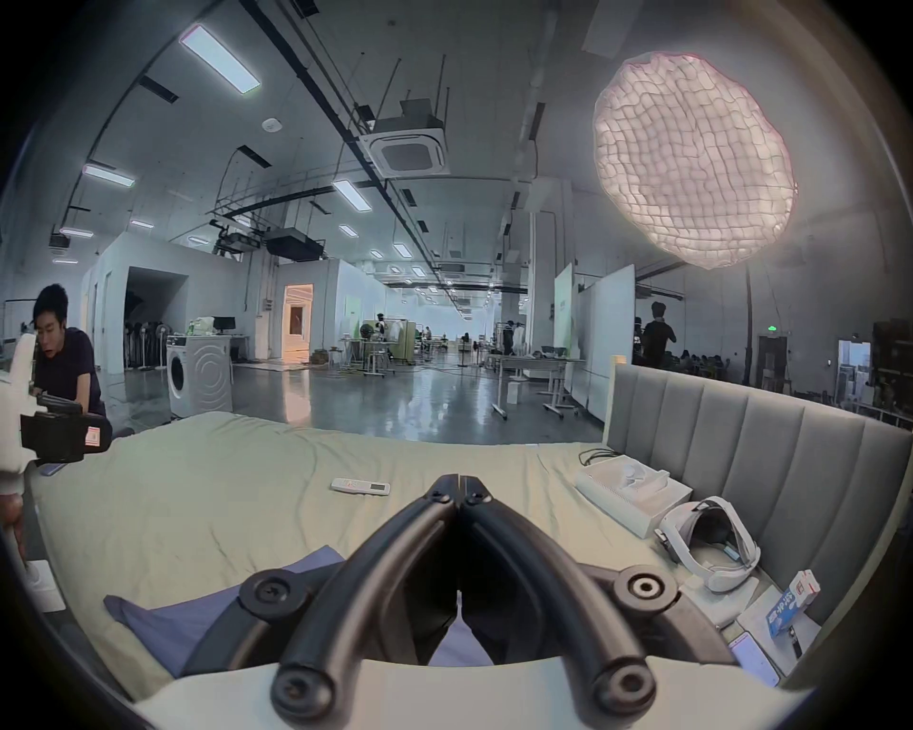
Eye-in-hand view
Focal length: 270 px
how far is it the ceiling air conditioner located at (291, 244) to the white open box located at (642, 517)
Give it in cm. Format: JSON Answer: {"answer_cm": 775.8}
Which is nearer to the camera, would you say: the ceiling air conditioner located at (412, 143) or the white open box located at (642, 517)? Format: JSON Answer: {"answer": "white open box"}
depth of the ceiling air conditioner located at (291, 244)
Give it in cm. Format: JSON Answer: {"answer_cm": 564.6}
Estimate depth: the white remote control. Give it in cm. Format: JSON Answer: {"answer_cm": 64.3}
